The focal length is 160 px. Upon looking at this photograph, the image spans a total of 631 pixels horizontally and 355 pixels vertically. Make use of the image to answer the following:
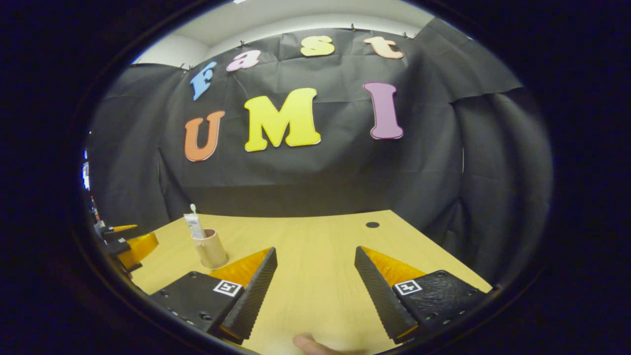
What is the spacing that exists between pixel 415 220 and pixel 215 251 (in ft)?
2.541

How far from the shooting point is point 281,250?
445mm

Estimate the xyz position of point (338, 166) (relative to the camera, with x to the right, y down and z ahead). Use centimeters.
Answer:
(8.6, -6.7, 60.6)

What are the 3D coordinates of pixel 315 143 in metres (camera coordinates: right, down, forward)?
(-0.004, -0.168, 0.602)

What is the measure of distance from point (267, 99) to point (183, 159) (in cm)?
58.1

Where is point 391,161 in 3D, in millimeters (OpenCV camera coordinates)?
(300, -90, 585)

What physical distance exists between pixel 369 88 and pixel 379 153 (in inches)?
12.61

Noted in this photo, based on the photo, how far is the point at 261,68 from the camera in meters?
0.561

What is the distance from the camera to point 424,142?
0.538m

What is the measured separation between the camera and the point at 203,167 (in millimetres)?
639

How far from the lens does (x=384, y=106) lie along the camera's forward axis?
1.758ft

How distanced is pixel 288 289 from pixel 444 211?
0.754m

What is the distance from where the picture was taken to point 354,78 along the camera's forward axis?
1.739 feet

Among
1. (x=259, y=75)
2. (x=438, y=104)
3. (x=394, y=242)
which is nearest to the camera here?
(x=394, y=242)

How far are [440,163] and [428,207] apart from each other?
9.06 inches

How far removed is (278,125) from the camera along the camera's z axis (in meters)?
0.600

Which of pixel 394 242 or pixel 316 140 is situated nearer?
pixel 394 242

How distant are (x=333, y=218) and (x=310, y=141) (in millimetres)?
367

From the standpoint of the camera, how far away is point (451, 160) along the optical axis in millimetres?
518

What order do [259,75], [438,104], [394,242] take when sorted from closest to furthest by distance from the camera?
[394,242]
[438,104]
[259,75]

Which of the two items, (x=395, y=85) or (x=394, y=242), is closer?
(x=394, y=242)

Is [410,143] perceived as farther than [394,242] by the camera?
Yes

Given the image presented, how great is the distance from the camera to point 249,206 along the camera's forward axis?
675 millimetres
